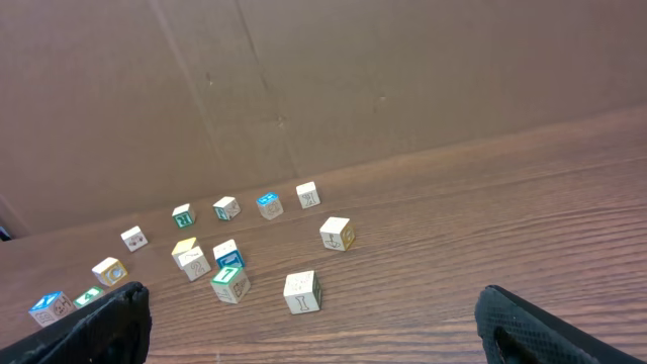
What's the range from the camera to the spot at pixel (357, 158)?
(1) 546.9 centimeters (2) 266.9 centimeters (3) 130.3 centimeters (4) 63.6 centimeters
Answer: (4)
Estimate the true distance between the spot at pixel (168, 188) and the spot at pixel (357, 158).
(1) 181.2 centimeters (2) 87.7 centimeters (3) 374.3 centimeters (4) 42.5 centimeters
Answer: (4)
Which is the more faraway one, the spot at pixel (227, 192) or the spot at pixel (396, 98)?
(1) the spot at pixel (396, 98) (2) the spot at pixel (227, 192)
Answer: (2)
How far off is the spot at pixel (168, 188) from whoever took this picture?
(1) 72.8 centimeters (2) 48.2 centimeters (3) 109.8 centimeters (4) 32.0 centimeters
Answer: (1)
how far away is the spot at pixel (337, 62) from the camera in this shot
(1) 56.0 centimeters (2) 110.1 centimeters (3) 14.5 centimeters (4) 28.5 centimeters
Answer: (1)
